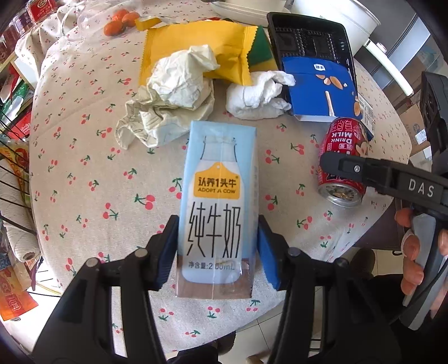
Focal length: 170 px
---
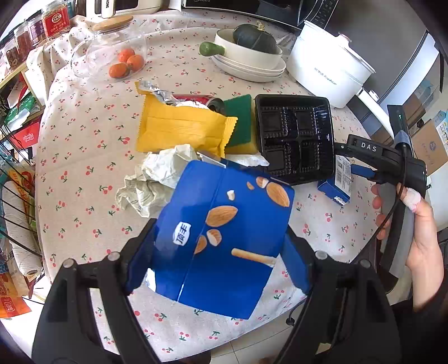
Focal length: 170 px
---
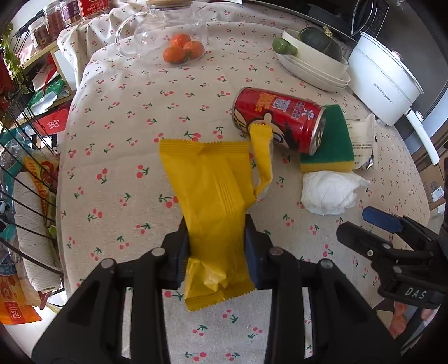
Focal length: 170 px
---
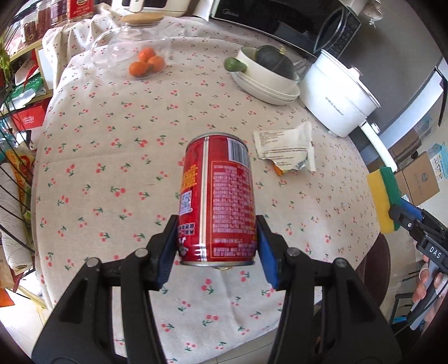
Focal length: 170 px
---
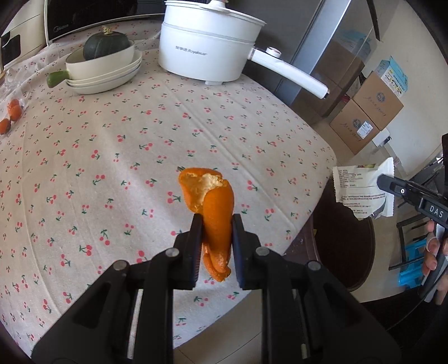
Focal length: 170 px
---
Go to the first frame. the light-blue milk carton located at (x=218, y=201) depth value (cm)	9.9
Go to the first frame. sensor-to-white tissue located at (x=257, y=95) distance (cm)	12.9
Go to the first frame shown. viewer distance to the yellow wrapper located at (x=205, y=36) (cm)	10.5
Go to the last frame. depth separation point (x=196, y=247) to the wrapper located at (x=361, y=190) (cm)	7.6
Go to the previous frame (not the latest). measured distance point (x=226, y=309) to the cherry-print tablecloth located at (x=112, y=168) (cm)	21.0
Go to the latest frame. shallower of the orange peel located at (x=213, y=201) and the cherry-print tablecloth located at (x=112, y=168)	orange peel
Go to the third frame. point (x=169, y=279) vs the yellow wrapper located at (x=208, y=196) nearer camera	point (x=169, y=279)
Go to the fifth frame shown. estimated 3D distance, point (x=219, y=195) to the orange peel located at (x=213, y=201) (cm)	0.6
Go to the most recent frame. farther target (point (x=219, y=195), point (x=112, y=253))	point (x=112, y=253)
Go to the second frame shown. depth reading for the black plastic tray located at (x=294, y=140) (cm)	19.9
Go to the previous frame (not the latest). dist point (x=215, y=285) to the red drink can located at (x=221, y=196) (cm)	12.3
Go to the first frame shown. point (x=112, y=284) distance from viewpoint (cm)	6.2
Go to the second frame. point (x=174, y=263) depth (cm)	9.1
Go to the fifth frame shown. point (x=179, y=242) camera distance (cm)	8.7
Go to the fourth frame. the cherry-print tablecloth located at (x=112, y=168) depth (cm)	18.2
